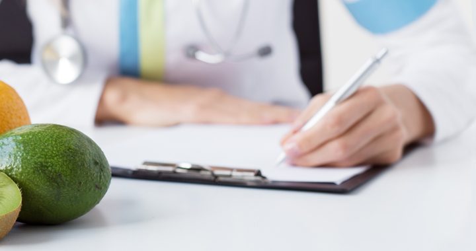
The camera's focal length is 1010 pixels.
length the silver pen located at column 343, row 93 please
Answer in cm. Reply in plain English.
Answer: It's 13.3 centimeters long.
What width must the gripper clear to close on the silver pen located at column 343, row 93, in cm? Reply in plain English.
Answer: About 0.9 centimeters, judging by the image.
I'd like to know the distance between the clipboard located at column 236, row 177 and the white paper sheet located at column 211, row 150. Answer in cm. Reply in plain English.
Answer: roughly 11.3 centimeters
